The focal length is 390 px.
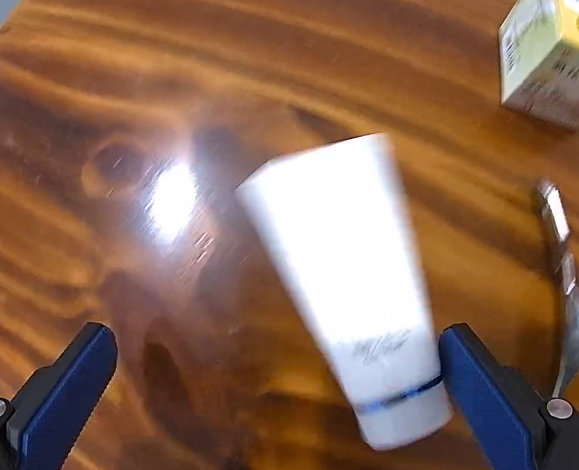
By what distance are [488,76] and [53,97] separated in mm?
194

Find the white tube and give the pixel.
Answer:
(343, 275)

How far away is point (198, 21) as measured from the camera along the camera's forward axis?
0.15 meters

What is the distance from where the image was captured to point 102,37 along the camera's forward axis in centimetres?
15.1

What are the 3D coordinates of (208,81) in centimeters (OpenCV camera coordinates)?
(-3.2, -6.1, 14.5)

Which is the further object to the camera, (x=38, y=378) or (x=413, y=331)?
(x=413, y=331)

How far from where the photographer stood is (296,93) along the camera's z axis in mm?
143

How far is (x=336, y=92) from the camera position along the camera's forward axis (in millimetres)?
142

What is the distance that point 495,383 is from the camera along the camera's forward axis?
78 mm

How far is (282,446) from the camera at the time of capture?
0.12 meters

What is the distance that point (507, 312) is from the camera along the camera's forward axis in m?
0.13

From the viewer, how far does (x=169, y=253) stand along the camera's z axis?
13.4 centimetres

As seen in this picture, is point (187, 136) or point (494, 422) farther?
point (187, 136)

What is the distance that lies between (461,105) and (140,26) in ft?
0.47

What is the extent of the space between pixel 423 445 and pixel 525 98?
139mm

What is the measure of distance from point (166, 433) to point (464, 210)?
5.32 inches

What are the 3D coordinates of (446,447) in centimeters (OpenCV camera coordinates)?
(5.8, 7.9, 12.0)

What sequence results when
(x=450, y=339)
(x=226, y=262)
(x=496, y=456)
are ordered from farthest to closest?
1. (x=226, y=262)
2. (x=450, y=339)
3. (x=496, y=456)
